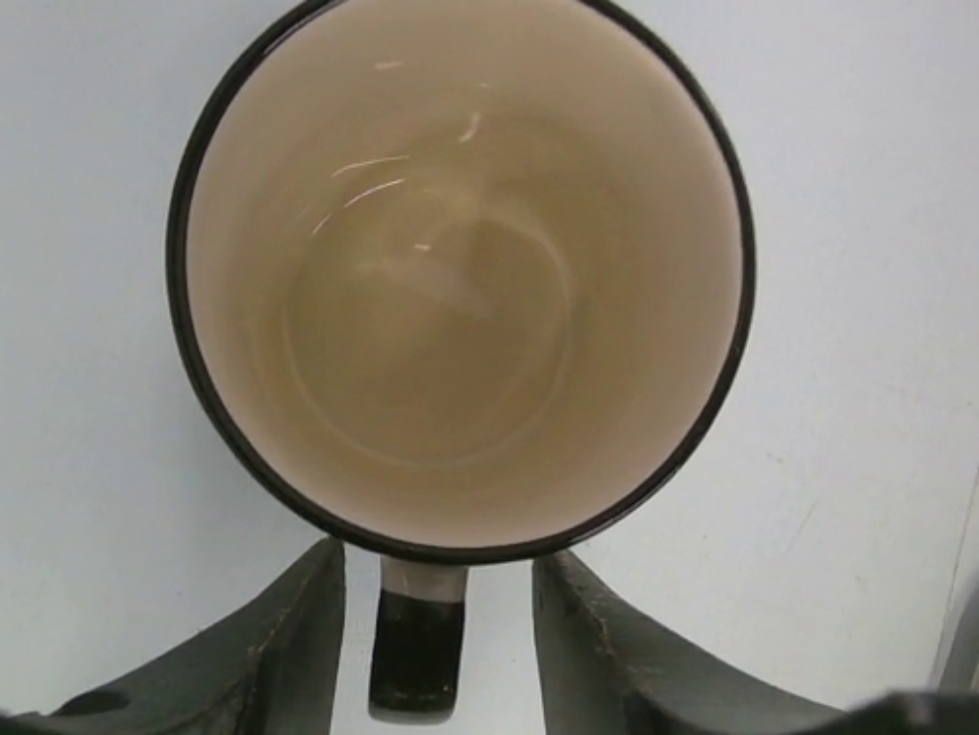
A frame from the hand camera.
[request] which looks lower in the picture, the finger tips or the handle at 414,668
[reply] The handle at 414,668.
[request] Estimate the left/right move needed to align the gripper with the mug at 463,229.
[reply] Right: 0.006 m.
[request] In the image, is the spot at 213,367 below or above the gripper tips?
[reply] Above.
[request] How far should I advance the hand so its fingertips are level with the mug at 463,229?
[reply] 0.051 m.
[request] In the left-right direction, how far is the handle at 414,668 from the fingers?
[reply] Left: 0.003 m.
